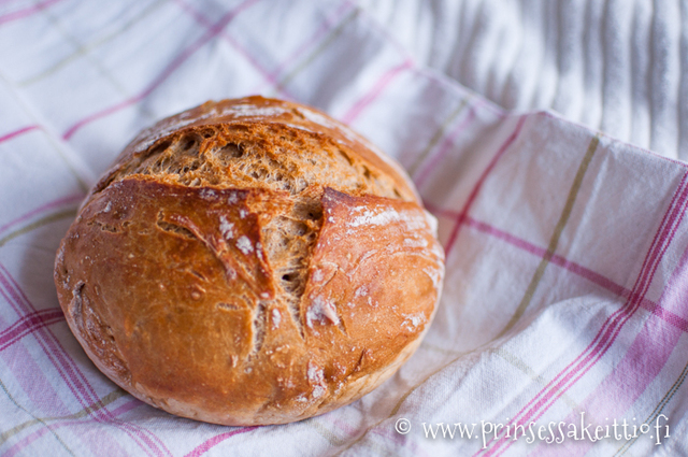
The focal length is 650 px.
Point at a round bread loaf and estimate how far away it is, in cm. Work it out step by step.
Location: (248, 265)
Opposite edges: (55, 274), (442, 258)
Size in pixels = sqrt((442 - 55)**2 + (274 - 258)**2) = 387 px
Real size ~ 19.0 cm
Depth = focal length * real size / size in pixels = 650 * 19.0 / 387 = 31.9 cm
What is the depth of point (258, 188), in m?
0.319
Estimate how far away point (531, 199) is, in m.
0.424
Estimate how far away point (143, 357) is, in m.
0.311
